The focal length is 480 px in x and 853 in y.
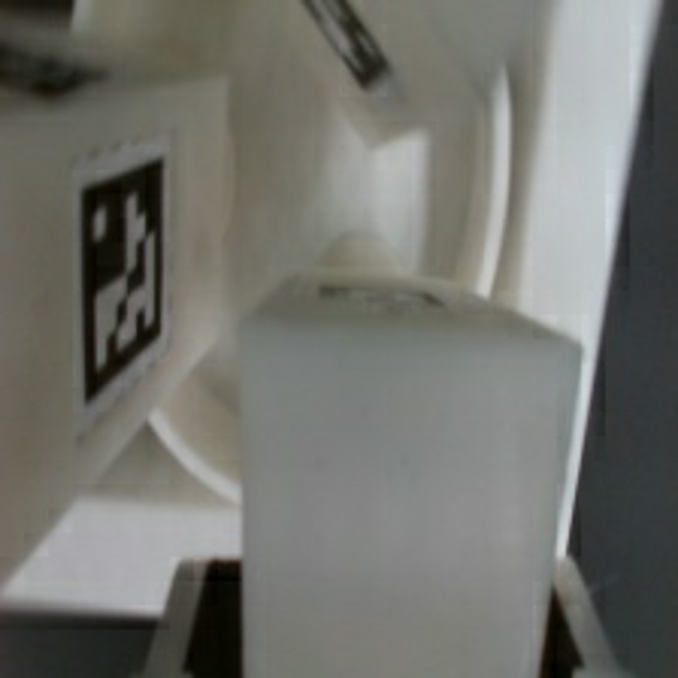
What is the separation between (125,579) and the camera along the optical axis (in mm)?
134

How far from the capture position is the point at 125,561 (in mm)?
133

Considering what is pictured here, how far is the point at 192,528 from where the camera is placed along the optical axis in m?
0.130

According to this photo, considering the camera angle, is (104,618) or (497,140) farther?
(104,618)

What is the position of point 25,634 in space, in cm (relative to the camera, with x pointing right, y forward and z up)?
(-11.7, 17.5, -6.2)

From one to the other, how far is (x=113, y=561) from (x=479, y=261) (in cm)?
10.8

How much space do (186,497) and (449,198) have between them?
0.277 ft

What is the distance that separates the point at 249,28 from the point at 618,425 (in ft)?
0.426

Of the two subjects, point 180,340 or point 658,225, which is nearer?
point 180,340

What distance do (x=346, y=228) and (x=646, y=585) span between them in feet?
0.414

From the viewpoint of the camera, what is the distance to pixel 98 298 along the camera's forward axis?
3.04 inches

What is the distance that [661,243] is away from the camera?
139 mm

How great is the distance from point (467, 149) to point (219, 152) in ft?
0.207

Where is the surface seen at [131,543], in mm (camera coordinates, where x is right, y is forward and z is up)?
(-58, 132, -32)

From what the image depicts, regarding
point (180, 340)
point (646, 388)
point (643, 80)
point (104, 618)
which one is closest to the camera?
point (180, 340)

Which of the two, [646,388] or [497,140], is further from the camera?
[646,388]

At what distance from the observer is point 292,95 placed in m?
0.126

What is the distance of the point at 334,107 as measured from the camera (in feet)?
0.413

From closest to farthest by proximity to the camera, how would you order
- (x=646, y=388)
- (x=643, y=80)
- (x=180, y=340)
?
(x=180, y=340) → (x=643, y=80) → (x=646, y=388)

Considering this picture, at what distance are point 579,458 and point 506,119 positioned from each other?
7.8 cm

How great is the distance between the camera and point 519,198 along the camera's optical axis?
0.369 ft

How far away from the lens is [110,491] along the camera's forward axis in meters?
0.131

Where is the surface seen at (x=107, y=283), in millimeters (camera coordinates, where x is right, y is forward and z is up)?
(-39, 79, 5)
